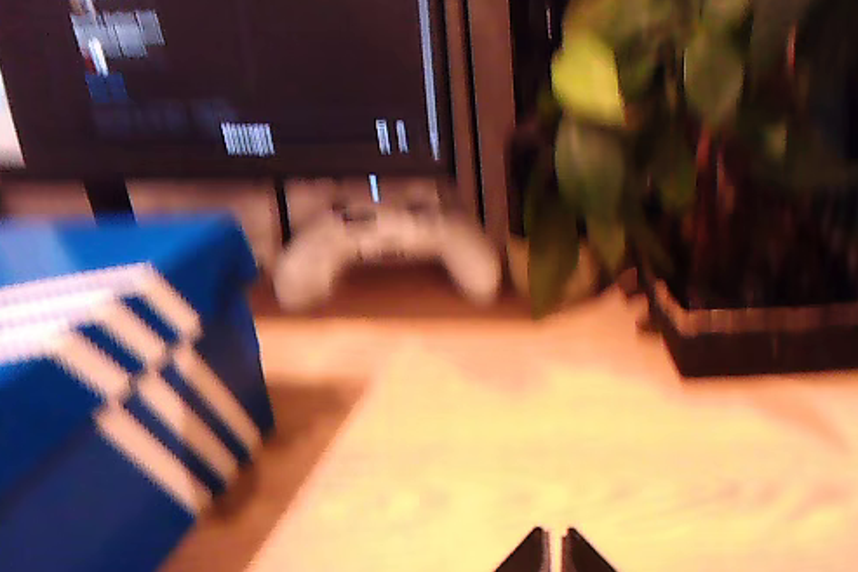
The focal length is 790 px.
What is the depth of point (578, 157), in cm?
41.0
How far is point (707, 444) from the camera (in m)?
0.40
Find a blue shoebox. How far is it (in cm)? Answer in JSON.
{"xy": [96, 414], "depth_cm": 28.2}
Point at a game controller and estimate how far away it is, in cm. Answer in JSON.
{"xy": [383, 240], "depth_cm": 56.8}
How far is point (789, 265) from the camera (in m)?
0.50
